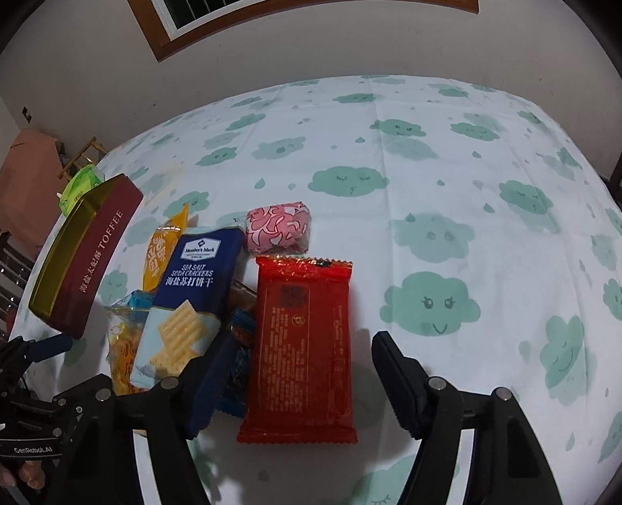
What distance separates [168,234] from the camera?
19.1 cm

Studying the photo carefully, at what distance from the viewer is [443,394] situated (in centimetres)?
6.1

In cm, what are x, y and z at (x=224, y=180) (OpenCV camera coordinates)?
(-9.7, -8.2, 26.0)

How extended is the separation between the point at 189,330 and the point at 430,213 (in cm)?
18.7

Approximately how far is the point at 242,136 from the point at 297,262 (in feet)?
0.866

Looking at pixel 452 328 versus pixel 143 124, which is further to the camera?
pixel 143 124

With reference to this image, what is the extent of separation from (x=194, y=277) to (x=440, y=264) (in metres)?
0.161

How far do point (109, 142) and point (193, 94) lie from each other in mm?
914

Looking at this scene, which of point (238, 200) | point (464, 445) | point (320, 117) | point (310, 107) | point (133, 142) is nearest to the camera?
point (464, 445)

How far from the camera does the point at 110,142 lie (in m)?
1.246

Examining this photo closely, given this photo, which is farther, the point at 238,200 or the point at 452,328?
the point at 238,200

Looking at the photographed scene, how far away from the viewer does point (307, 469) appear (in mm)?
99

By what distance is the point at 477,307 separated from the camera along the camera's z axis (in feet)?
0.431

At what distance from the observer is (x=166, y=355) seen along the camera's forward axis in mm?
108

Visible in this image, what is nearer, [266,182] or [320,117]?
[266,182]

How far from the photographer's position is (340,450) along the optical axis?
0.103 meters

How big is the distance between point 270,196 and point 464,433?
9.47 inches

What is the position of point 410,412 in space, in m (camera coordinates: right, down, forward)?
(0.033, 0.051, 0.063)

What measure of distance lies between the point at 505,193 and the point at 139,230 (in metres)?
0.409

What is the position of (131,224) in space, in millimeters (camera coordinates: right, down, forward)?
(-244, -43, 269)

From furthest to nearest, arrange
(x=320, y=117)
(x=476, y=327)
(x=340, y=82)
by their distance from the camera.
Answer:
(x=340, y=82), (x=320, y=117), (x=476, y=327)

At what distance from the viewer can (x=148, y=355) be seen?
4.32 inches

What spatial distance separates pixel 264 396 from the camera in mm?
102
